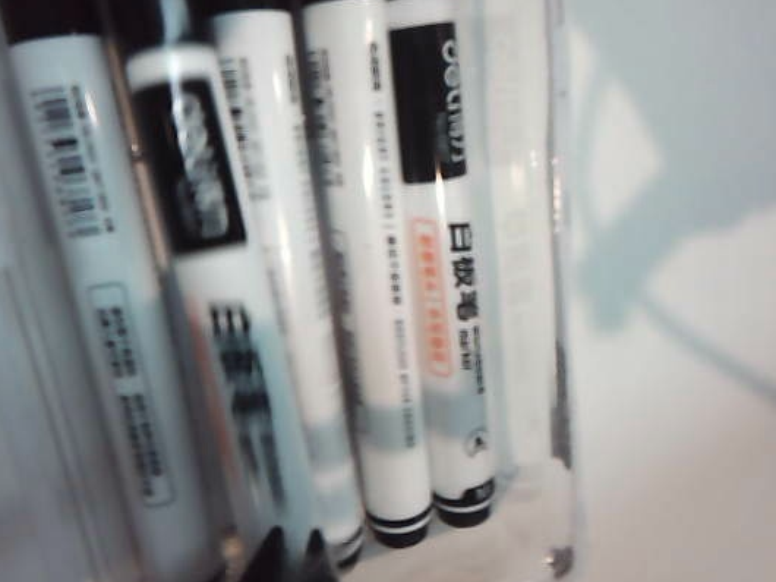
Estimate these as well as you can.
If this photo were mirrored horizontally, which would appear on the right, the markers at pixel x=390, y=276 or the grooves at pixel x=533, y=232? Format: JSON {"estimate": "the markers"}
If a vertical line through the gripper splits the frame and I delete the piece holding the grooves at pixel x=533, y=232, is it the left or right piece that gets deleted? Format: JSON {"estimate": "right"}
